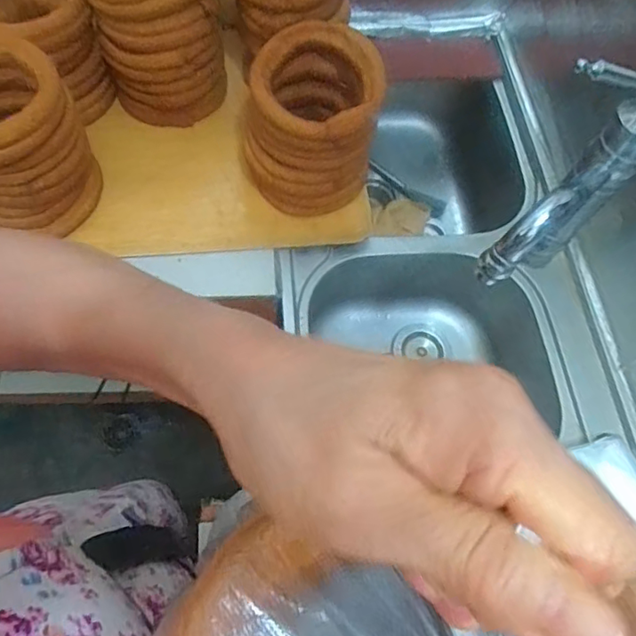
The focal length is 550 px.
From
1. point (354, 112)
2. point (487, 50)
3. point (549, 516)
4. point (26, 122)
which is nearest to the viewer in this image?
point (549, 516)

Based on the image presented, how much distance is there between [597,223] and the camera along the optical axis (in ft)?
2.474

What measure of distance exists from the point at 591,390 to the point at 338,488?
0.675 metres

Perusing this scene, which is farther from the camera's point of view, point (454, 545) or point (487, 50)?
point (487, 50)

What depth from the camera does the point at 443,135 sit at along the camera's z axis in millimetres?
1042

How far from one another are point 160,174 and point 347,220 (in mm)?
277

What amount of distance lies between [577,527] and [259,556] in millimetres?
103

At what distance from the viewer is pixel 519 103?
93.5 centimetres

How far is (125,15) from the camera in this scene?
648 mm

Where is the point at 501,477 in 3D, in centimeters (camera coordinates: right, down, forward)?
(4.0, 3.5, 13.1)

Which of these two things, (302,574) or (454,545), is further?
(302,574)

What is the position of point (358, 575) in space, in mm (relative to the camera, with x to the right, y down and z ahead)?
(11, 82, 185)

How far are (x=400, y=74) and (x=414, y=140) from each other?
0.144 meters

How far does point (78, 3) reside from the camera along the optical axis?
67.5cm

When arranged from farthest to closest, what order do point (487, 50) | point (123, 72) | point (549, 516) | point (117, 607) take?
point (487, 50), point (123, 72), point (117, 607), point (549, 516)

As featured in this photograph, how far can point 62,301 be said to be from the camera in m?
0.214

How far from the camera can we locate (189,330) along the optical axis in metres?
0.186

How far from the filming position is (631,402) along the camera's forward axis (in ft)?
2.348

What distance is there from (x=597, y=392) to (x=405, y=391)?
26.11 inches

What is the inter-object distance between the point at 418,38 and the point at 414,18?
0.035 metres

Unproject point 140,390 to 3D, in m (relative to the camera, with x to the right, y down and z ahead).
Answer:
(-0.367, 0.148, 1.096)

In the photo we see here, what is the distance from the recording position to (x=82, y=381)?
1.020 metres

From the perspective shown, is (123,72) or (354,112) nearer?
(354,112)
